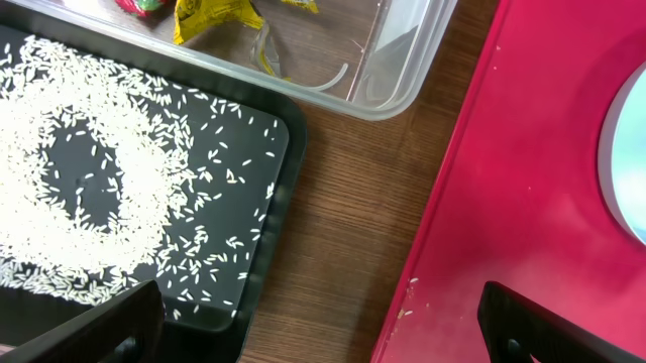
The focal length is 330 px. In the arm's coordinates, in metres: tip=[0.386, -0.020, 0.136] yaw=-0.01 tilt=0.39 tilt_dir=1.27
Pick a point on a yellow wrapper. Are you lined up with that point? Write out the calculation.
Yellow wrapper: pixel (212, 16)
Where the gripper would land: (299, 211)
Gap right in the image ≈ -0.052 m
Gap up in the image ≈ 0.120 m
Image right, in the arm's axes = (cos(yaw), sin(yaw)) = (cos(-0.01), sin(-0.01)) = (1.000, -0.010)
Image up, in the arm's axes = (-sin(yaw), cos(yaw)) = (0.010, 1.000)
Move = gap right × image right + gap up × image up = -0.052 × (1.000, -0.010) + 0.120 × (0.010, 1.000) = (-0.051, 0.121) m
New position = tip + move = (0.386, -0.020) + (-0.051, 0.121) = (0.335, 0.101) m
Length of the move = √((-0.051)² + 0.121²) = 0.131 m
Lined up (within 0.02 m)? 0.131 ≥ 0.02, so no
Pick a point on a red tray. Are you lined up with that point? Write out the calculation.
Red tray: pixel (519, 228)
Where the gripper would land: (299, 211)
Gap right in the image ≈ 0.176 m
Gap up in the image ≈ -0.014 m
Image right, in the arm's axes = (cos(yaw), sin(yaw)) = (cos(-0.01), sin(-0.01)) = (1.000, -0.010)
Image up, in the arm's axes = (-sin(yaw), cos(yaw)) = (0.010, 1.000)
Move = gap right × image right + gap up × image up = 0.176 × (1.000, -0.010) + (-0.014) × (0.010, 1.000) = (0.176, -0.016) m
New position = tip + move = (0.386, -0.020) + (0.176, -0.016) = (0.562, -0.036) m
Length of the move = √(0.176² + (-0.016)²) = 0.177 m
Lined up (within 0.02 m)? 0.177 ≥ 0.02, so no
